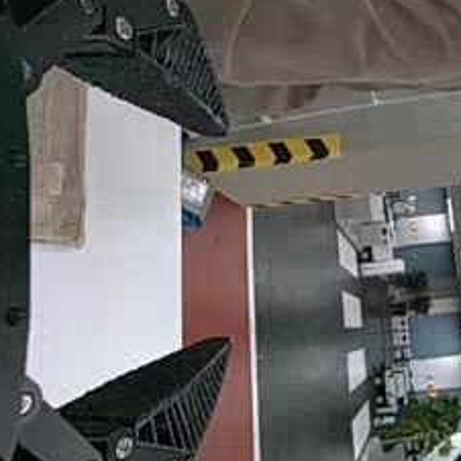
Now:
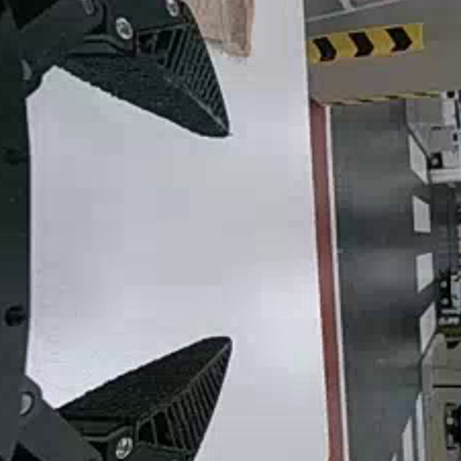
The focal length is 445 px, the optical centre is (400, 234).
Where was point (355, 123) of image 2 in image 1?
[279, 222]
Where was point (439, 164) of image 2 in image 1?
[369, 257]
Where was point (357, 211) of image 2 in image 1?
[281, 310]
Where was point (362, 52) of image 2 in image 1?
[280, 159]
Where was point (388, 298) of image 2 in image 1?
[316, 403]
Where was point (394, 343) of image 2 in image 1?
[324, 452]
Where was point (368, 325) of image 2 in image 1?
[292, 436]
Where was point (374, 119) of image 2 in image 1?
[300, 217]
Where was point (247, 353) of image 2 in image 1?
out of view
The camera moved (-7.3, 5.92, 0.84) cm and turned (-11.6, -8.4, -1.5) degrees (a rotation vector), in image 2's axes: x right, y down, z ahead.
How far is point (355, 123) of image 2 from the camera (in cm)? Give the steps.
Match in image 1: (279, 222)
Lens distortion: small
Without the rotation = (279, 222) rotated by (11.6, 8.4, 1.5) degrees = (346, 129)
Shift in x = 346 - 355 = -9 px, too small to triangulate
Depth ≈ 388.5 cm
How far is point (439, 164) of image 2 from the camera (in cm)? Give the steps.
Match in image 1: (369, 257)
Lens distortion: small
Without the rotation = (369, 257) rotated by (11.6, 8.4, 1.5) degrees = (435, 166)
Shift in x = 435 - 439 = -4 px, too small to triangulate
Depth ≈ 927.6 cm
